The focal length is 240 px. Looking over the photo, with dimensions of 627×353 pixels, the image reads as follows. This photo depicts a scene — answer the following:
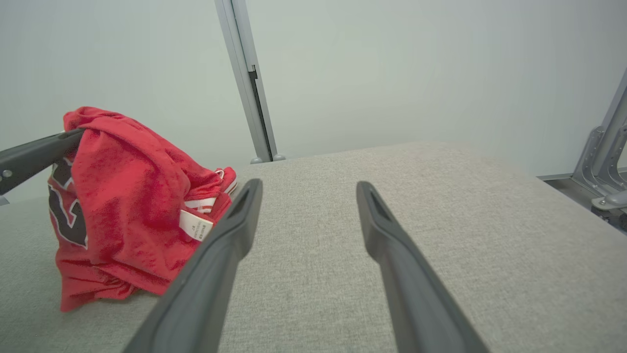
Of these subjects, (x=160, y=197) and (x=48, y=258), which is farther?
(x=48, y=258)

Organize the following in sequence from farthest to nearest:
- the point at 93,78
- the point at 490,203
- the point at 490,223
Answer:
1. the point at 93,78
2. the point at 490,203
3. the point at 490,223

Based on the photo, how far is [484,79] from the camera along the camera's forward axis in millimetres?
597

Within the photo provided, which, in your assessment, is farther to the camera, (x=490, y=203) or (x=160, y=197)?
(x=490, y=203)

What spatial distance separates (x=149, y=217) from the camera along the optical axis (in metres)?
0.196

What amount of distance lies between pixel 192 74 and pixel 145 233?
1.731ft

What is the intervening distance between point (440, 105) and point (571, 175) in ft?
1.601

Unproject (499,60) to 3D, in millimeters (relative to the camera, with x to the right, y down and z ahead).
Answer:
(459, -279, 573)

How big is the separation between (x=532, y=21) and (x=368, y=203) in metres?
0.750

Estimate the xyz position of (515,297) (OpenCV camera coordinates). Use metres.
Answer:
(0.150, 0.092, 0.171)

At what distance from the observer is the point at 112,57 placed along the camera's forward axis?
569 millimetres

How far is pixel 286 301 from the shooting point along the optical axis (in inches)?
7.54

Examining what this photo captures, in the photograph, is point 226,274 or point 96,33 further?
point 96,33

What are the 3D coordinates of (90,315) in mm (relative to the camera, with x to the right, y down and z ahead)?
(-193, 124, 198)

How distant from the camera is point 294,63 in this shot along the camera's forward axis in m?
0.584

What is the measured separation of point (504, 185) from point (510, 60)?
484mm

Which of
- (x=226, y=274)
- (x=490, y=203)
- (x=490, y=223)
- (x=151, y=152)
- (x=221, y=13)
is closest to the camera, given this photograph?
(x=226, y=274)

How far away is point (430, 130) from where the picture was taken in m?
0.668

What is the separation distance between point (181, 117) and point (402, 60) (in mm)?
592

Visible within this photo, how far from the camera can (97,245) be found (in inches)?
6.87

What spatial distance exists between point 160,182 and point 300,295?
14.9 cm

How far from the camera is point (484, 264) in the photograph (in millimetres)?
197

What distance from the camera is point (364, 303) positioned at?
18.3 centimetres
